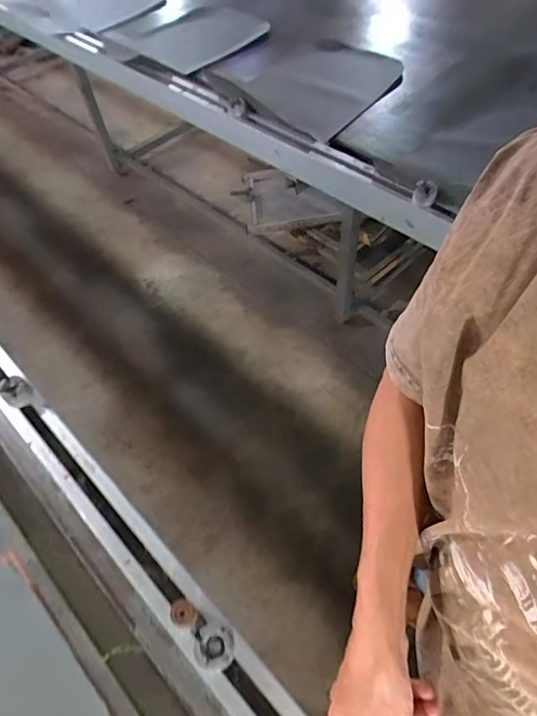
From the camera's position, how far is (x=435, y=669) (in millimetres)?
571

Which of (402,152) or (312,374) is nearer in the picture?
(402,152)

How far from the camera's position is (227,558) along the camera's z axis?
1.181 m

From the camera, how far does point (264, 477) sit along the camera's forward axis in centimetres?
133.6

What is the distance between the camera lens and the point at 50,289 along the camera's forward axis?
1678 mm

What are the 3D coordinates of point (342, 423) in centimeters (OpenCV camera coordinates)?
(22.4, 19.9, 140.5)

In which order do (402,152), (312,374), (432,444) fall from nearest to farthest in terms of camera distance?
(432,444) → (402,152) → (312,374)

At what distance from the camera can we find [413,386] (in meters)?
0.424

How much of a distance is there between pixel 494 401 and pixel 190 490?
1164 mm

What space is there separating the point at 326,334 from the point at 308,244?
33.5 centimetres

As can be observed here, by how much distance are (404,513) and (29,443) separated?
0.482m

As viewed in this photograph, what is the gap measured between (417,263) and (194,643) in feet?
4.683

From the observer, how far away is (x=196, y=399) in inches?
58.79

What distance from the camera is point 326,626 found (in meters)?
1.138

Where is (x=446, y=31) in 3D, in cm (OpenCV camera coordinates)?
(44.7, -82.0, 116.4)

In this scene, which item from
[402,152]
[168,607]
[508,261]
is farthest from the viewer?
[402,152]

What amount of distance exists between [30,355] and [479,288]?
160.8 cm

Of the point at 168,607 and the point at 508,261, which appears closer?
the point at 508,261

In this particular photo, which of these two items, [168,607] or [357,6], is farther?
[357,6]

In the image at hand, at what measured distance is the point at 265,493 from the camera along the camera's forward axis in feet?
4.266

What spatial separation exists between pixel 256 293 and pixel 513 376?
4.678 feet

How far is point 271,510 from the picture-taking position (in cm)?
126.7

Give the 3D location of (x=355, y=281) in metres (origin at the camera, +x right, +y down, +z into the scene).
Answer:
(0.284, -0.249, 1.515)
